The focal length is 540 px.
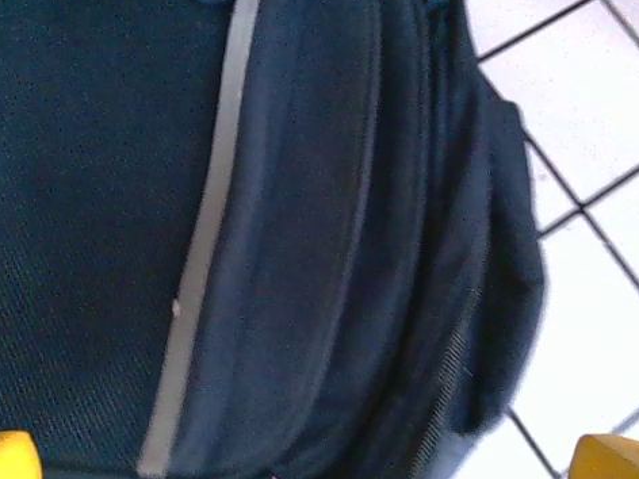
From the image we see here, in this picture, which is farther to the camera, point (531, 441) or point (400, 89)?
point (531, 441)

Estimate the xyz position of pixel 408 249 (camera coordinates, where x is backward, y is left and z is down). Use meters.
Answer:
(-0.206, -0.034, 0.004)

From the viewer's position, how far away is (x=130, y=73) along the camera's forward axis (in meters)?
0.208

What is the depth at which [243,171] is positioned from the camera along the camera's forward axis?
0.198 m

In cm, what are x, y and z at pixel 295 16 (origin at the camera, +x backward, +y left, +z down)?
(-21.6, 1.0, -8.8)

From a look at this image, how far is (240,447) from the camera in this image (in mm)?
188

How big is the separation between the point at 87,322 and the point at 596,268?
0.251 m

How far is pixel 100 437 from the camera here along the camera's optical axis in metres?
0.180

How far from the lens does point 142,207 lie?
0.198m

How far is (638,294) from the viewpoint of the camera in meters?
0.287

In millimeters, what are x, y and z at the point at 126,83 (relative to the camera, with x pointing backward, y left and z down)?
(-207, 75, -60)

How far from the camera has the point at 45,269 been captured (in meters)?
0.189

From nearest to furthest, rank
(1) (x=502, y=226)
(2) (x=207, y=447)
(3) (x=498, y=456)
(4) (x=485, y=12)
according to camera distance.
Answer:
(2) (x=207, y=447)
(1) (x=502, y=226)
(3) (x=498, y=456)
(4) (x=485, y=12)

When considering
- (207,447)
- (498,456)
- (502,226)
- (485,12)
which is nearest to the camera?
(207,447)

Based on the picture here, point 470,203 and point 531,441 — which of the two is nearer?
point 470,203

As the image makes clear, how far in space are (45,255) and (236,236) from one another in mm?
70

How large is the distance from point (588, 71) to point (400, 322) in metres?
0.213

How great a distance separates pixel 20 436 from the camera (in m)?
0.084

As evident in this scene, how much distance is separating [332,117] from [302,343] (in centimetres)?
8.7

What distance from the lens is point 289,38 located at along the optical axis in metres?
0.213

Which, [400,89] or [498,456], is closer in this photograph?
[400,89]

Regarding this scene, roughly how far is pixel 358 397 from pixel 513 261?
80mm

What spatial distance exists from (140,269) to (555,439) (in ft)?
0.692
